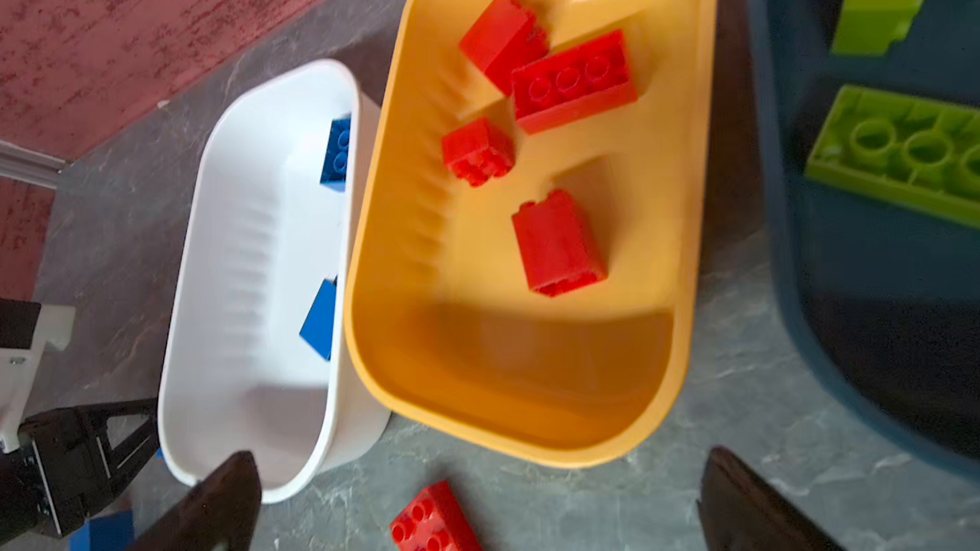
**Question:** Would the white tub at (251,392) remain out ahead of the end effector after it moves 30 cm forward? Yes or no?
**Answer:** No.

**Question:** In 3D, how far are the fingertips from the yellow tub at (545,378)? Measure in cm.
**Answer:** 14.8

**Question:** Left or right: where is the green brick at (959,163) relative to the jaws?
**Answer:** right

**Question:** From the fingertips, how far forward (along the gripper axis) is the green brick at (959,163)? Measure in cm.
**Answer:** 8.6

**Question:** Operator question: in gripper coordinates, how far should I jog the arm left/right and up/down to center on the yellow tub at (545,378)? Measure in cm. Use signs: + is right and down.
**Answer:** [4.0, 8.6]

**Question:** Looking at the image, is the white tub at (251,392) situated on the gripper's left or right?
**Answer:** left

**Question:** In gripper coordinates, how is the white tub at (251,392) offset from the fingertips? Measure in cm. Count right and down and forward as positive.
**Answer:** [-16.6, 17.4, 19.2]

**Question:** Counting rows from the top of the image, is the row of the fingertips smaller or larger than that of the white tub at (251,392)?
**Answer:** Larger.

